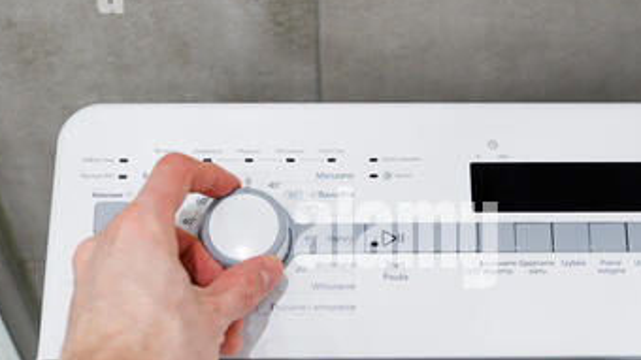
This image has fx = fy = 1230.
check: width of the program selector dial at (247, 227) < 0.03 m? no
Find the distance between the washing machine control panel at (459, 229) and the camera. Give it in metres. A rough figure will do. 0.68 m
